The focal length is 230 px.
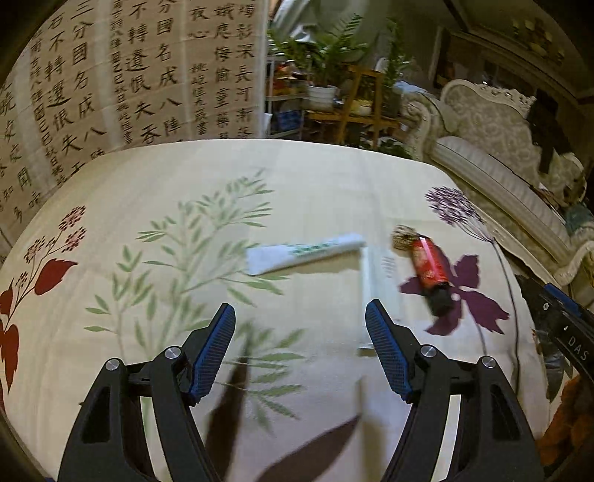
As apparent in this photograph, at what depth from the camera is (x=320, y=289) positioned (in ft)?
0.546

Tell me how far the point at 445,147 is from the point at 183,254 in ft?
5.074

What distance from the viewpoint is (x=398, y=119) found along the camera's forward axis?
108.0 centimetres

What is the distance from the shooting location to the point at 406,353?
0.240ft

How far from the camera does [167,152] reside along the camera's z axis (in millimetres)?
314

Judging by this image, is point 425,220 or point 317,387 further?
point 425,220

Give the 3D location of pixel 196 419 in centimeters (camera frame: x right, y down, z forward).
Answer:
(-6.0, 10.0, 9.5)

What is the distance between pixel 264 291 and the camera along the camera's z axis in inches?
6.35

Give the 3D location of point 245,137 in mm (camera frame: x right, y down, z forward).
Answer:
(-243, -499, 911)

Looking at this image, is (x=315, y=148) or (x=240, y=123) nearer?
(x=315, y=148)

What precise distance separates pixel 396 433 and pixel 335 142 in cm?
120.6

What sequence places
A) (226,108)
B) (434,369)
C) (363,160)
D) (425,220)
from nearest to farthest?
1. (434,369)
2. (425,220)
3. (363,160)
4. (226,108)

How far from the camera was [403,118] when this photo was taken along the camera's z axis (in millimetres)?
1300

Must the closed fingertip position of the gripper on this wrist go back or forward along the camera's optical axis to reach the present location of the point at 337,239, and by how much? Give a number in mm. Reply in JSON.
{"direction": "forward", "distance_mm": 51}

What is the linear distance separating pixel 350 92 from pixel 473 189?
0.977 metres

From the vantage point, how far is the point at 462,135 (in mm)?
1389

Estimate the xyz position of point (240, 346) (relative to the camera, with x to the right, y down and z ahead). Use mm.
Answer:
(-38, 62, 132)

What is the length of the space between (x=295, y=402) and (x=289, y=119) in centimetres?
141.8

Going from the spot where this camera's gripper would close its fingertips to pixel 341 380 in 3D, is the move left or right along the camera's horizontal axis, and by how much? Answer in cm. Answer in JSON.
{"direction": "right", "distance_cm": 2.6}

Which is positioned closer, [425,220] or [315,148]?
[425,220]

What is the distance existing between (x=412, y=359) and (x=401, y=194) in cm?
24.5

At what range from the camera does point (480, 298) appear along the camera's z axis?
16.6 cm

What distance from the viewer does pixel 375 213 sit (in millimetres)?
236

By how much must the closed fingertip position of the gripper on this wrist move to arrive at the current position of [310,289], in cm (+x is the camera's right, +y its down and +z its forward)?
(0.8, -0.5, 3.5)

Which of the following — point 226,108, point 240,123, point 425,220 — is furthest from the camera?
point 240,123

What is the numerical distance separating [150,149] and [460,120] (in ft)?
7.058

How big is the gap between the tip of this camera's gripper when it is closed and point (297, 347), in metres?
0.028
